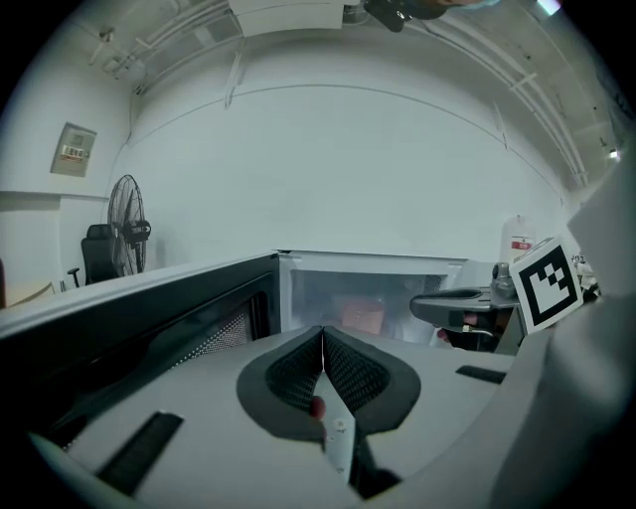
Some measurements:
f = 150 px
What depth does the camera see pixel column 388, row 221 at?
About 84.0 cm

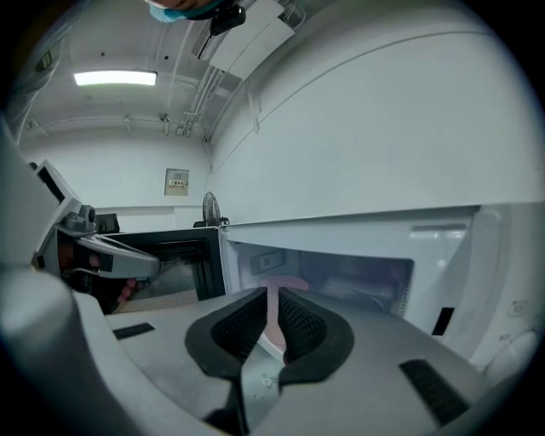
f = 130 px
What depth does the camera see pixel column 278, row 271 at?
About 37.3 cm

